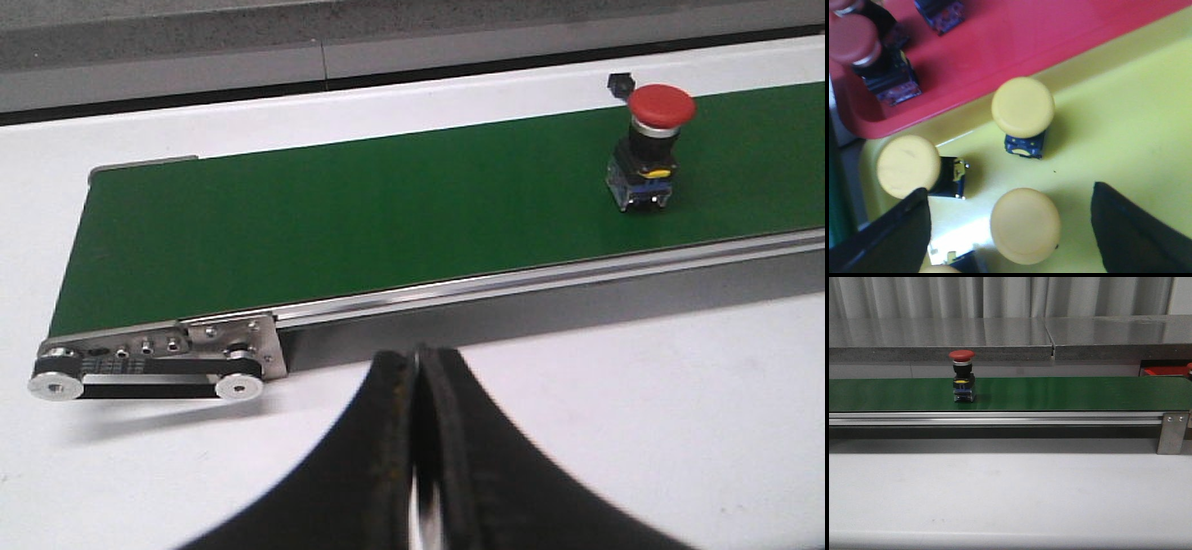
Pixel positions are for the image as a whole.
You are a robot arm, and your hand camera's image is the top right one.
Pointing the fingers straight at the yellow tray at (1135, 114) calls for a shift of 10.3 cm to the right and 0.0 cm up.
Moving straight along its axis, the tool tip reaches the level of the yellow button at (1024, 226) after 2.4 cm.
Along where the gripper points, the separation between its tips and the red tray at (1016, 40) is 18.5 cm.
